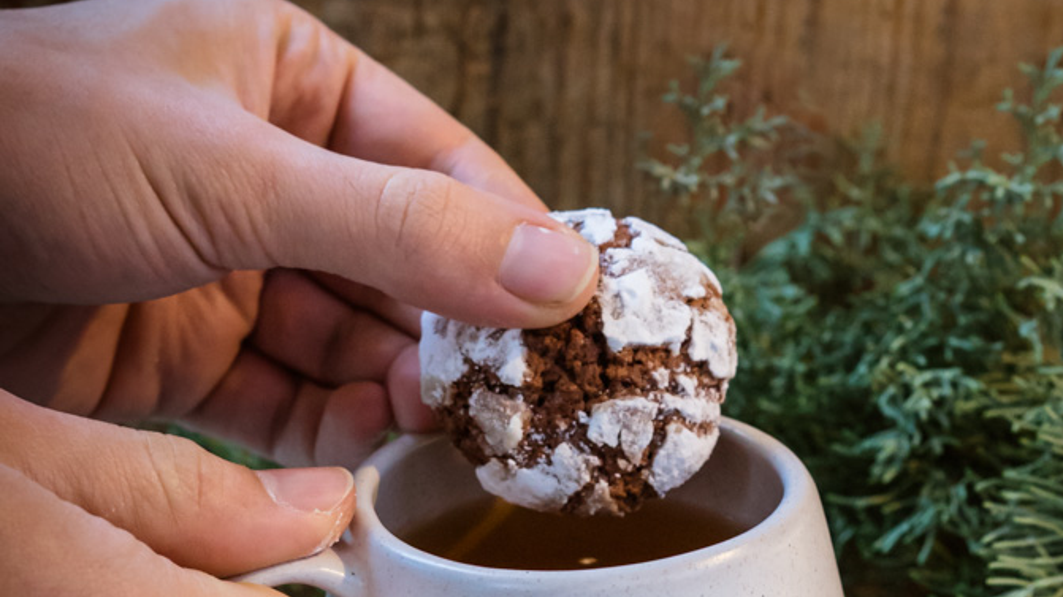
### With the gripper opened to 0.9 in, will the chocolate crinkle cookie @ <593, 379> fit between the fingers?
no

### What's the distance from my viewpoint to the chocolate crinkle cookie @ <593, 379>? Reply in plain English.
From where the picture was taken, the chocolate crinkle cookie @ <593, 379> is about 357 mm away.

